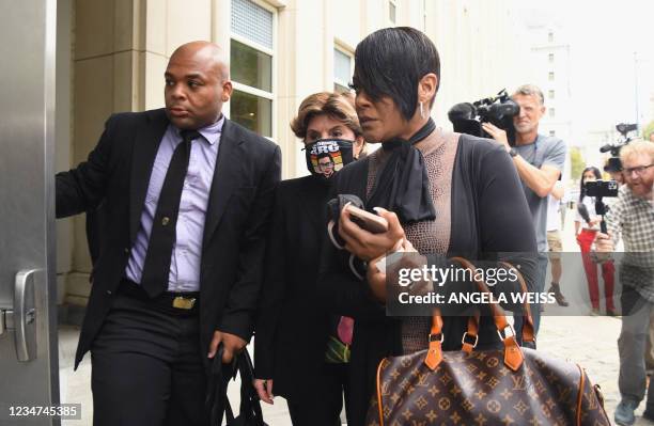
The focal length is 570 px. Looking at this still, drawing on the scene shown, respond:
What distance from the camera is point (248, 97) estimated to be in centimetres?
761

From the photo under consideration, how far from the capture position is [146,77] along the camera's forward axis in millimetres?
5520

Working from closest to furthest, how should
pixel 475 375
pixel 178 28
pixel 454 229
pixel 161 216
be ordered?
pixel 475 375 < pixel 454 229 < pixel 161 216 < pixel 178 28

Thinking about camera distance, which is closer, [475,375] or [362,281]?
[475,375]

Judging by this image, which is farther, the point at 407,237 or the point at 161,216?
the point at 161,216

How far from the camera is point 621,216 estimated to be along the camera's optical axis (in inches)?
170

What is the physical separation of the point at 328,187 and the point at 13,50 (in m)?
1.25

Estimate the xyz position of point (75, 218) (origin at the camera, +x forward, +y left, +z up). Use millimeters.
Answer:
(5934, 2605, -55)

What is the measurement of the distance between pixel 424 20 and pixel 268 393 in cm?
1439

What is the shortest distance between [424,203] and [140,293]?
1.16 meters

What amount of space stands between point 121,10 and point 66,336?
10.4ft

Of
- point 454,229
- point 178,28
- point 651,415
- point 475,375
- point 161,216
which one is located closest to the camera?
point 475,375

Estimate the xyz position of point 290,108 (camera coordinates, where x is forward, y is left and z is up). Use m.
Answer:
(8.14, 0.52, 1.49)

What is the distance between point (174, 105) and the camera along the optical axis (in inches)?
84.5

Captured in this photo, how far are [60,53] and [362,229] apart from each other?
5.59 meters

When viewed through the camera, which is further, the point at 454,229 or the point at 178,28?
the point at 178,28

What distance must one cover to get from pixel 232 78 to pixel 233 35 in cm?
51

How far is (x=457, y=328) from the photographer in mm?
1463

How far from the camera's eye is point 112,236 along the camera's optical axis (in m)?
2.11

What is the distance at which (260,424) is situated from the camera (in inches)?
83.4

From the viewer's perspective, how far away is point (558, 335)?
21.3 ft

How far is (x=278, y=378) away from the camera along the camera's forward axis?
229cm

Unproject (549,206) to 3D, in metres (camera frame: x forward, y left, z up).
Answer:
(4.67, -1.81, 0.05)
